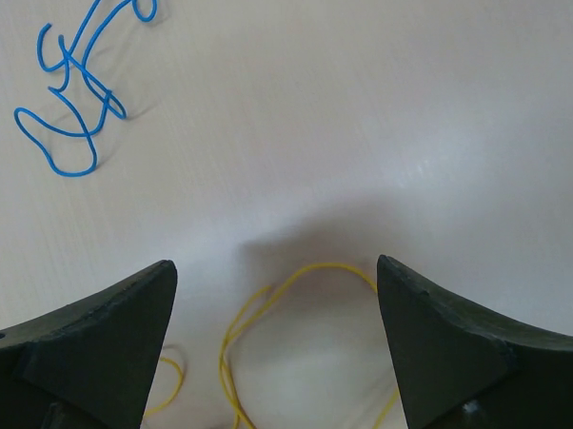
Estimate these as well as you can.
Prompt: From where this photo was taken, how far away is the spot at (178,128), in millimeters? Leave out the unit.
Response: 200

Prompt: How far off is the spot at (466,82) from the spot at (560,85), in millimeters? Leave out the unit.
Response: 39

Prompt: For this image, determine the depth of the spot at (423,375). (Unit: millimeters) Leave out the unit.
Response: 100

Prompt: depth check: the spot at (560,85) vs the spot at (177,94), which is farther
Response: spot at (177,94)

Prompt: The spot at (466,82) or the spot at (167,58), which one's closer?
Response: spot at (466,82)

